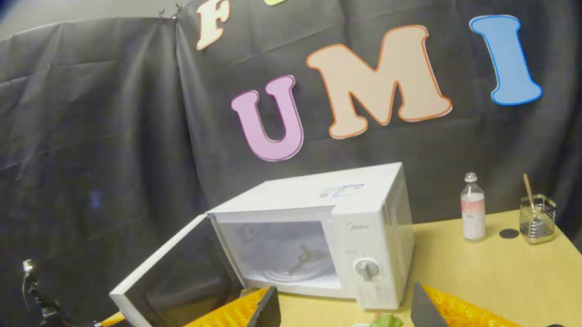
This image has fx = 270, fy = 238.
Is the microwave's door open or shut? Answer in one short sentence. The microwave's door is open.
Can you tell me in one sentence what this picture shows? A white microwave sits on a light yellowish table beside a bottle and a mesh holder, in front of a dark curtain decorated with large colorful letters, with orange gripper fingers at the bottom edge.
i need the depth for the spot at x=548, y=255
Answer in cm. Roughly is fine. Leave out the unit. 31
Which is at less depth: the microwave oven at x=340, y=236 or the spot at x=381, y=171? microwave oven at x=340, y=236
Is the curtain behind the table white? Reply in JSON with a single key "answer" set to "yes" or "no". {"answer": "no"}
